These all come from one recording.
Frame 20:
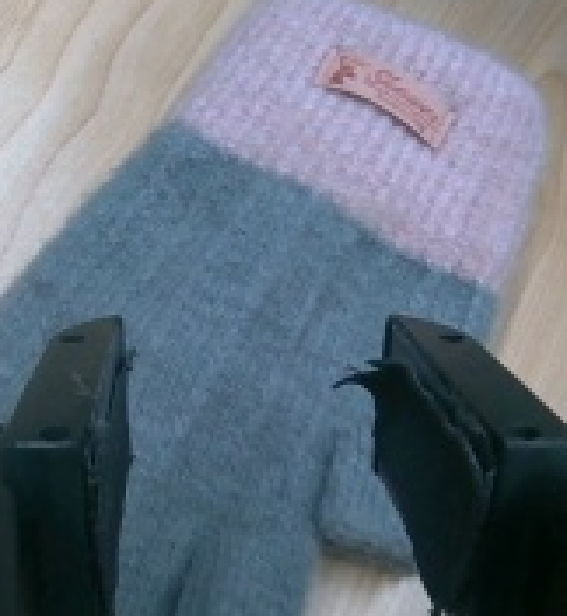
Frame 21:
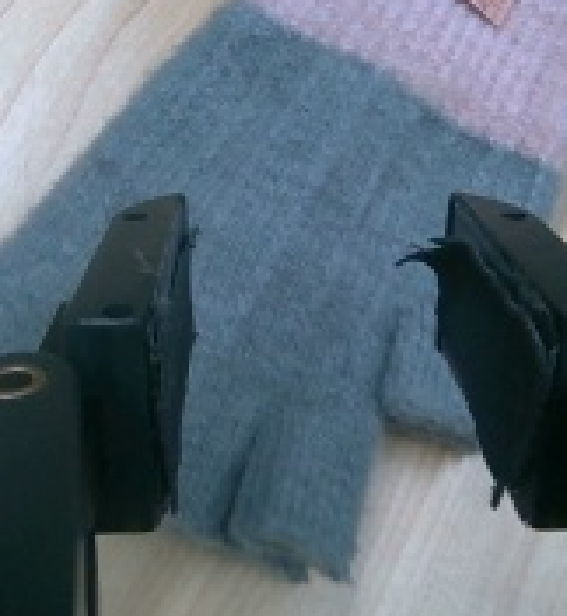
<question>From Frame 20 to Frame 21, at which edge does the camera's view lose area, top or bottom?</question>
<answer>Top</answer>
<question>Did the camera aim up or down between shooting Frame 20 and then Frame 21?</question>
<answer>Down</answer>
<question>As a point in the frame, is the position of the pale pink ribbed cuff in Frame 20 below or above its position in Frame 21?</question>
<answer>Below</answer>
